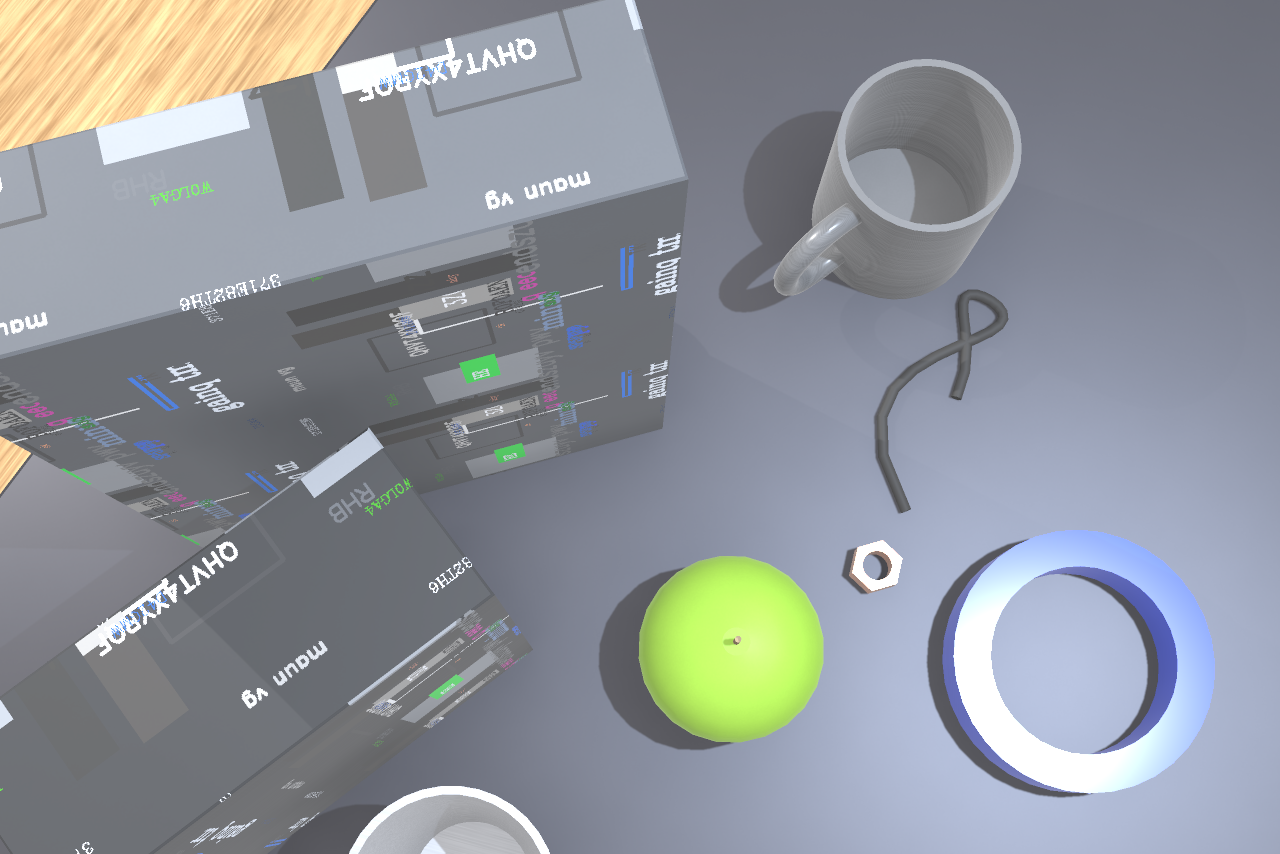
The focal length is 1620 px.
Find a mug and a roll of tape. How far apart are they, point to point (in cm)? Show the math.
Mug: pixel (915, 172), depth ≈ 72.2 cm
Roll of tape: pixel (1166, 627), depth ≈ 66.3 cm
Gap in the image plane ≈ 21.7 cm
Depth gap = 72.2 - 66.3 = 5.9 cm
Straight-line distance = sqrt(gap in the image plane^2 + depth gap^2) = sqrt(21.7^2 + 5.9^2) = 22.5 cm
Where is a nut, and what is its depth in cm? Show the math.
Position in the image: (888, 557)
Edges: (856, 549), (894, 584)
Apparent span = sqrt((894 - 856)^2 + (584 - 549)^2) = 52 px
True span ≈ 2.2 cm
Distance from the camera = focal length * true span / apparent span = 1620 * 2.2 / 52 = 68.5 cm
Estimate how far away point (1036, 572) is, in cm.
66.4
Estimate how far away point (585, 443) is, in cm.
68.5
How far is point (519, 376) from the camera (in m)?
0.550
